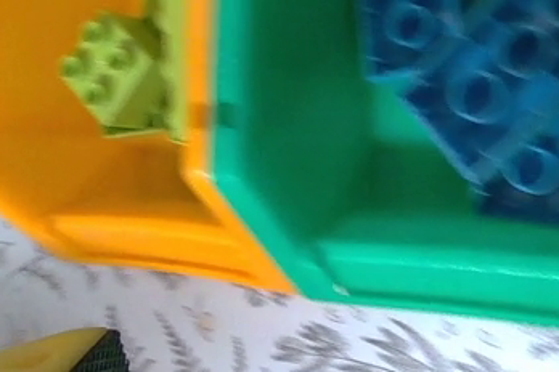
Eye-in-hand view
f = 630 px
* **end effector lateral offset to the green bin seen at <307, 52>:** 1.5 cm to the left
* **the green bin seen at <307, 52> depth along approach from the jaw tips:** 10.5 cm
